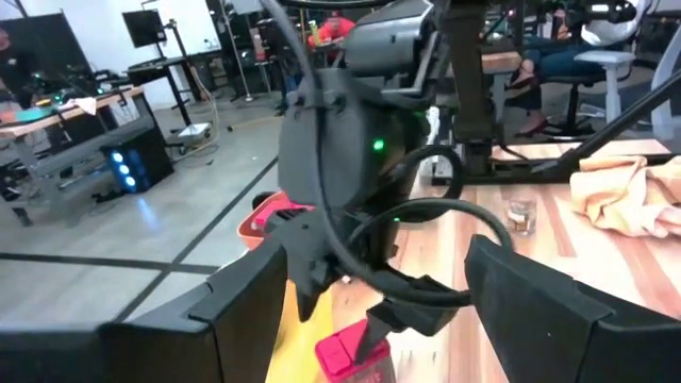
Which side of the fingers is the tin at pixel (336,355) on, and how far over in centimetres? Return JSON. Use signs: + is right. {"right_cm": -1.7}
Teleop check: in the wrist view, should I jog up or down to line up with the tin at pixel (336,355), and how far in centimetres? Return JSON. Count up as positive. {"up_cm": -19.3}
